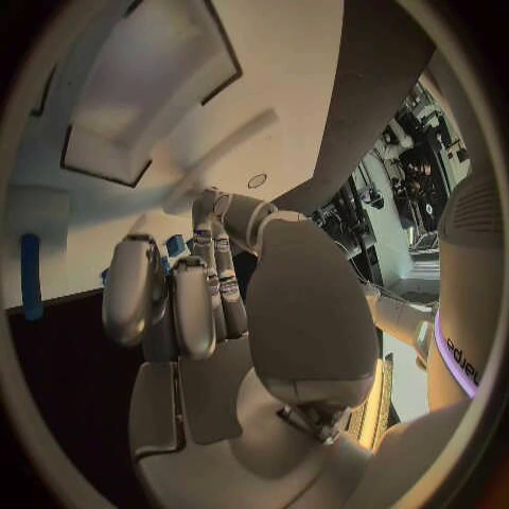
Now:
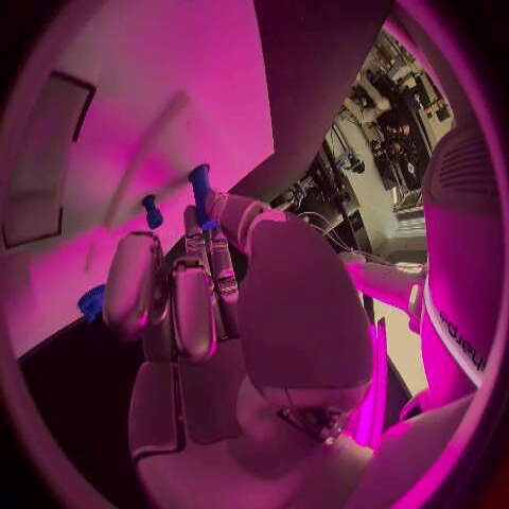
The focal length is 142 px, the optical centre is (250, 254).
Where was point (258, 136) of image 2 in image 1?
[305, 160]
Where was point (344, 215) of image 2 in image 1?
[362, 247]
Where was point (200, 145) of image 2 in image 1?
[266, 157]
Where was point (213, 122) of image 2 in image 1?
[281, 141]
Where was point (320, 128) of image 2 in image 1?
[354, 159]
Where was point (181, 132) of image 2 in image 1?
[259, 141]
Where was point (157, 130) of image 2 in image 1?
[244, 133]
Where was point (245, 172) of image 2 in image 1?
[285, 189]
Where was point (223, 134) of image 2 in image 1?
[283, 152]
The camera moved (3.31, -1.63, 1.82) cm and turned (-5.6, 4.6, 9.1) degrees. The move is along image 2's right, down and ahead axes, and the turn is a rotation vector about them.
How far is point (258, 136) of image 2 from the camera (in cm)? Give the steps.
In image 1: (305, 160)
Lens distortion: too large to triangulate
Depth by eye ≈ 13.9 cm
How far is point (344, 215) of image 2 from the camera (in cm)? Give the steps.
In image 1: (362, 247)
Lens distortion: too large to triangulate
Depth by eye ≈ 51.7 cm
